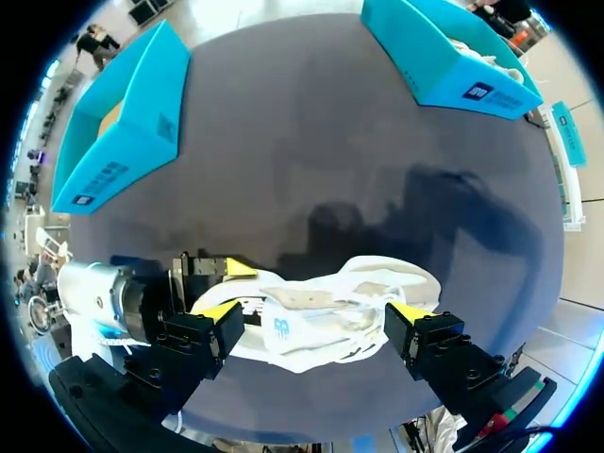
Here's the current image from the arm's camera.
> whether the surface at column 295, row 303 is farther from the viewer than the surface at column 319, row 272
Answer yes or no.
no
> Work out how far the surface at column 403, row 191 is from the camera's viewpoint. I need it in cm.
25.4
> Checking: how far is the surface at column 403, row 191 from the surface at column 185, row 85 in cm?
44.9
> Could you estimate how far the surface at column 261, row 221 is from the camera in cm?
25.3
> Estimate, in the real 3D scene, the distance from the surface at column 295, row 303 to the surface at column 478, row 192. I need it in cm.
34.2
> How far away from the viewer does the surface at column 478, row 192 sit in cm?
25.4
